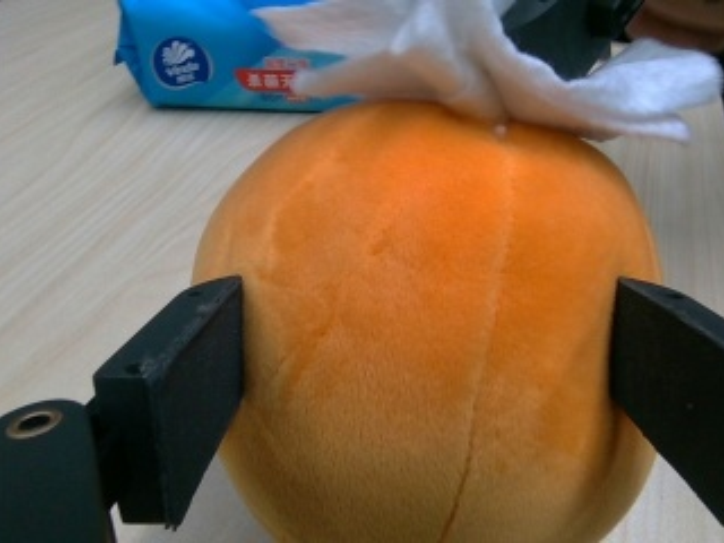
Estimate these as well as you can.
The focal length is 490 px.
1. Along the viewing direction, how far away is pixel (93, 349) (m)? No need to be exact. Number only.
0.19
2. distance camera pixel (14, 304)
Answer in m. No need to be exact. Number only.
0.21
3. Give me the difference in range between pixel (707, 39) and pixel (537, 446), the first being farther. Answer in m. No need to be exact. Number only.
0.09
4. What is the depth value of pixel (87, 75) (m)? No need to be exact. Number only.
0.35
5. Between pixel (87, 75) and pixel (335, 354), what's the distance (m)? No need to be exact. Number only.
0.36
